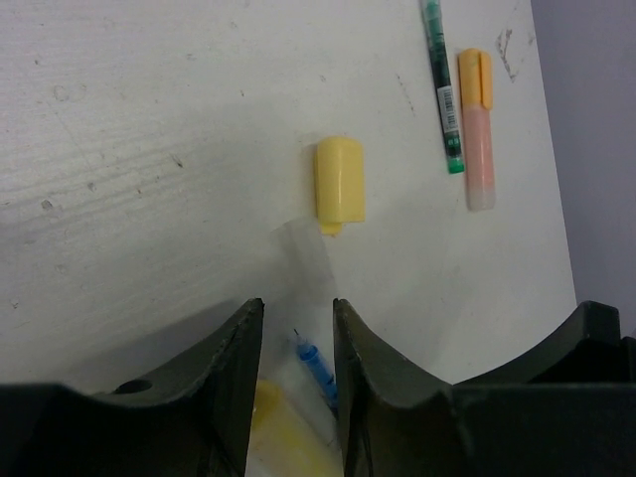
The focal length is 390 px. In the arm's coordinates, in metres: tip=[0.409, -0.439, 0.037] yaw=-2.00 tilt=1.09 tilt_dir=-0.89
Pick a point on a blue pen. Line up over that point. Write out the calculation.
Blue pen: at (308, 353)
Spot straight below the gripper: (268, 301)
Error right in the image ≈ 0.020 m
Error up in the image ≈ -0.025 m
Image right, in the arm's axes = (cos(yaw), sin(yaw)) = (cos(-2.00), sin(-2.00)) = (-0.416, -0.909)
Image up, in the arm's axes = (-sin(yaw), cos(yaw)) = (0.909, -0.416)
Move = error right · image right + error up · image up = 0.020 · (-0.416, -0.909) + (-0.025) · (0.909, -0.416) = (-0.031, -0.008) m
New position = tip + move = (0.409, -0.439) + (-0.031, -0.008) = (0.378, -0.447) m
Length of the move = √((-0.031)² + (-0.008)²) = 0.032 m
Lined up before the move (within 0.02 m)? 0.032 ≥ 0.02, so no
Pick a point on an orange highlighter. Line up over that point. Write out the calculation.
Orange highlighter: at (475, 69)
Spot straight below the gripper: (268, 301)
Error right in the image ≈ 0.166 m
Error up in the image ≈ 0.159 m
Image right, in the arm's axes = (cos(yaw), sin(yaw)) = (cos(-2.00), sin(-2.00)) = (-0.416, -0.909)
Image up, in the arm's axes = (-sin(yaw), cos(yaw)) = (0.909, -0.416)
Move = error right · image right + error up · image up = 0.166 · (-0.416, -0.909) + 0.159 · (0.909, -0.416) = (0.075, -0.217) m
New position = tip + move = (0.409, -0.439) + (0.075, -0.217) = (0.484, -0.656) m
Length of the move = √(0.075² + (-0.217)²) = 0.230 m
Lined up before the move (within 0.02 m)? 0.230 ≥ 0.02, so no
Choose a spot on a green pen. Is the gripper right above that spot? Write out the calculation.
Green pen: at (451, 133)
Spot straight below the gripper: (268, 301)
Error right in the image ≈ 0.143 m
Error up in the image ≈ 0.106 m
Image right, in the arm's axes = (cos(yaw), sin(yaw)) = (cos(-2.00), sin(-2.00)) = (-0.416, -0.909)
Image up, in the arm's axes = (-sin(yaw), cos(yaw)) = (0.909, -0.416)
Move = error right · image right + error up · image up = 0.143 · (-0.416, -0.909) + 0.106 · (0.909, -0.416) = (0.037, -0.174) m
New position = tip + move = (0.409, -0.439) + (0.037, -0.174) = (0.446, -0.613) m
Length of the move = √(0.037² + (-0.174)²) = 0.178 m
Lined up (within 0.02 m)? 0.178 ≥ 0.02, so no
